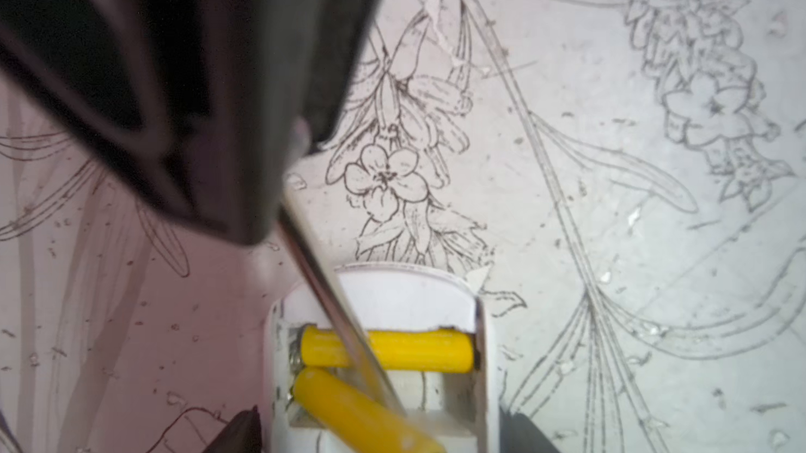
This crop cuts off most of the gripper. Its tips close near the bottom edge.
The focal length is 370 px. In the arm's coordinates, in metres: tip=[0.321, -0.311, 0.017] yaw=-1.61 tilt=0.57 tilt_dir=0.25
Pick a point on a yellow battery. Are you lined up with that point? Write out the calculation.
Yellow battery: at (398, 450)
Spot straight below the gripper: (377, 438)
Offset right in the image: about 0.009 m
Offset up in the image: about 0.009 m, after correcting for the viewing angle (in raw pixels, the point is below the landing spot)
Image right, in the arm's axes = (cos(yaw), sin(yaw)) = (cos(-1.61), sin(-1.61)) = (-0.039, -0.999)
Image up, in the arm's axes = (-sin(yaw), cos(yaw)) = (0.999, -0.039)
Move = offset right * image right + offset up * image up = 0.009 * (-0.039, -0.999) + 0.009 * (0.999, -0.039) = (0.009, -0.009) m
New position = tip + move = (0.321, -0.311) + (0.009, -0.009) = (0.330, -0.320) m
Length of the move = sqrt(0.009^2 + (-0.009)^2) = 0.013 m
Lined up (within 0.02 m)? 0.013 < 0.02, so yes
